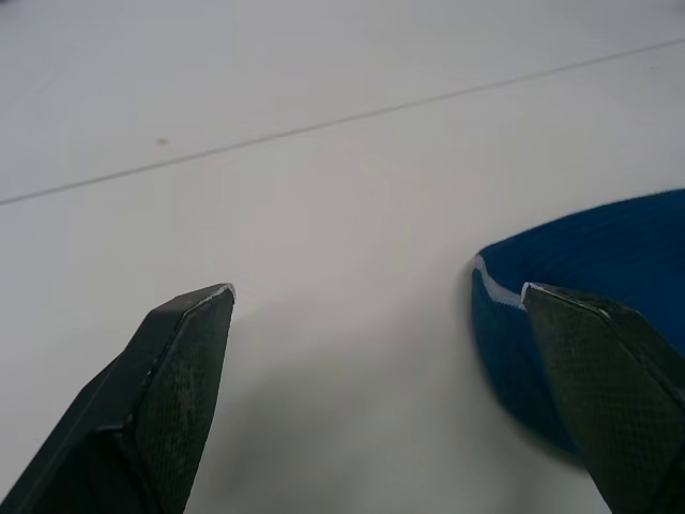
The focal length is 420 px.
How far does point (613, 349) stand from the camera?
68 mm

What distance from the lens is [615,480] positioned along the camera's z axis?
0.069 meters

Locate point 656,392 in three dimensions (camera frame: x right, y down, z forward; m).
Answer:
(0.045, 0.020, 0.060)

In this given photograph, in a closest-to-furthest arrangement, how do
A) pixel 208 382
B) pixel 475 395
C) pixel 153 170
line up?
1. pixel 208 382
2. pixel 475 395
3. pixel 153 170

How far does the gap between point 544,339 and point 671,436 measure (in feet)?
0.114

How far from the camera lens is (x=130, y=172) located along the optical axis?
199 mm

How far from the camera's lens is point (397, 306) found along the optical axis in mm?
148

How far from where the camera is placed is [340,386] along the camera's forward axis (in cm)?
12.4

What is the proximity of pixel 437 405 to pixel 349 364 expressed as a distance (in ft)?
0.094

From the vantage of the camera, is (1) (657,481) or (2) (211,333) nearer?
(1) (657,481)

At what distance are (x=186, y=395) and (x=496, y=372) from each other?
0.309 ft

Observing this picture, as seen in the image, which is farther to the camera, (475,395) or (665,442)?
(475,395)

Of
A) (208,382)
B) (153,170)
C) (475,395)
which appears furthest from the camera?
(153,170)

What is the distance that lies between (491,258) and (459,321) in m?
0.024

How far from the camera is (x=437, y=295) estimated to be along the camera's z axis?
0.152 m

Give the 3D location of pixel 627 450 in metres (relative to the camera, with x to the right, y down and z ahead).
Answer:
(0.045, 0.031, 0.066)

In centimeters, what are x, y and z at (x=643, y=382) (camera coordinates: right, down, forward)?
(4.5, 1.9, 6.2)

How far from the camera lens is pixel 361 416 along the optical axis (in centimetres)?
11.8

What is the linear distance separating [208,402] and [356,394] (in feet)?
0.174

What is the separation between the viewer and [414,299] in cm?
15.0

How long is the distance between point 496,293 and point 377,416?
2.13 inches

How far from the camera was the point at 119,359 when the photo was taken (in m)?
0.064
